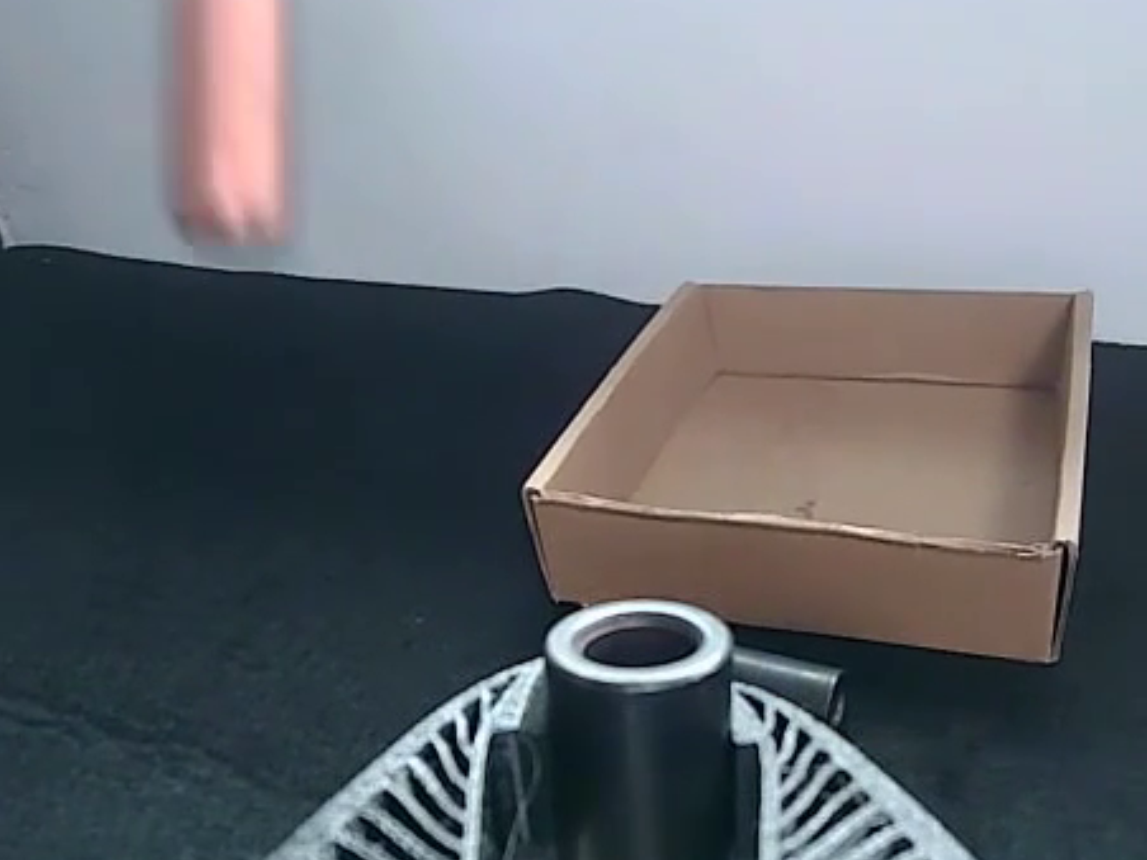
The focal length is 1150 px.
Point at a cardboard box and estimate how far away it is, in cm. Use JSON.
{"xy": [800, 460], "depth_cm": 43.2}
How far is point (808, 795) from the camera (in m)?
0.110
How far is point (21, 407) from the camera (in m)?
0.572
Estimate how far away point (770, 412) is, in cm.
46.5
